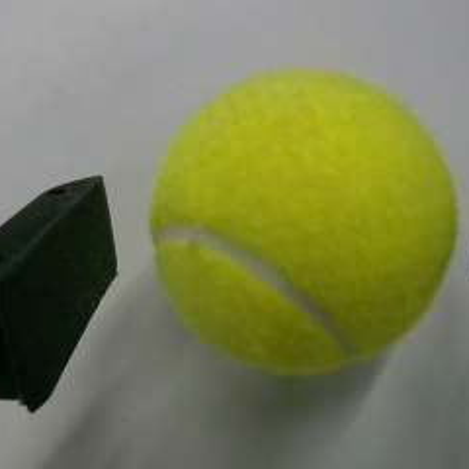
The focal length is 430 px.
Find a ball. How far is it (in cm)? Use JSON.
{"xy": [303, 221], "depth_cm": 6.8}
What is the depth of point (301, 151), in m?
0.070
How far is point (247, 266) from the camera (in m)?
0.072
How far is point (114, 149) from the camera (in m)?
0.139
